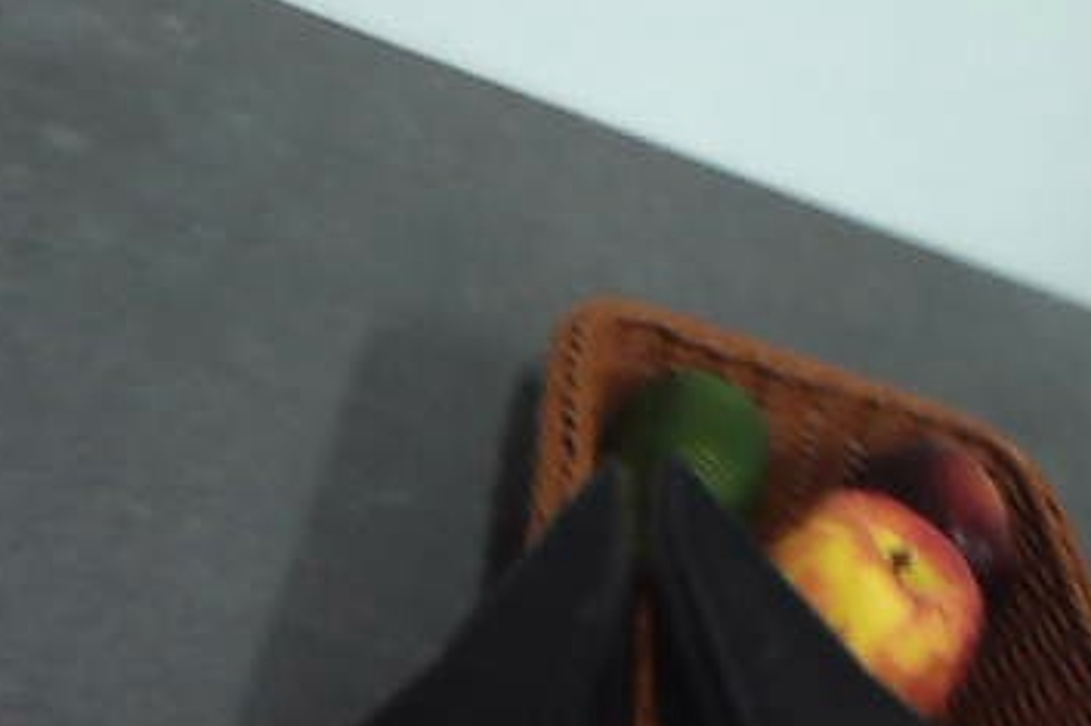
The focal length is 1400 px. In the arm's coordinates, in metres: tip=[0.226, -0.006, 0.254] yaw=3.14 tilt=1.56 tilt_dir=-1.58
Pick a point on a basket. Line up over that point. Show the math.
Basket: at (1040, 690)
Spot straight below the gripper: below the image
Offset right in the image ≈ 0.207 m
Offset up in the image ≈ 0.249 m
Image right, in the arm's axes = (cos(yaw), sin(yaw)) = (cos(3.14), sin(3.14)) = (-1.000, 0.002)
Image up, in the arm's axes = (-sin(yaw), cos(yaw)) = (-0.002, -1.000)
Move = offset right × image right + offset up × image up = 0.207 × (-1.000, 0.002) + 0.249 × (-0.002, -1.000) = (-0.207, -0.249) m
Target = tip + move = (0.226, -0.006) + (-0.207, -0.249) = (0.019, -0.255) m
Length of the move = √((-0.207)² + (-0.249)²) = 0.324 m
Lined up to begin with (within 0.02 m)? 0.324 ≥ 0.02, so no
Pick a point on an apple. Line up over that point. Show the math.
Apple: at (885, 591)
Spot straight below the gripper: below the image
Offset right in the image ≈ 0.132 m
Offset up in the image ≈ 0.221 m
Image right, in the arm's axes = (cos(yaw), sin(yaw)) = (cos(3.14), sin(3.14)) = (-1.000, 0.002)
Image up, in the arm's axes = (-sin(yaw), cos(yaw)) = (-0.002, -1.000)
Move = offset right × image right + offset up × image up = 0.132 × (-1.000, 0.002) + 0.221 × (-0.002, -1.000) = (-0.132, -0.221) m
Target = tip + move = (0.226, -0.006) + (-0.132, -0.221) = (0.094, -0.227) m
Length of the move = √((-0.132)² + (-0.221)²) = 0.257 m
Lined up to begin with (within 0.02 m)? 0.257 ≥ 0.02, so no
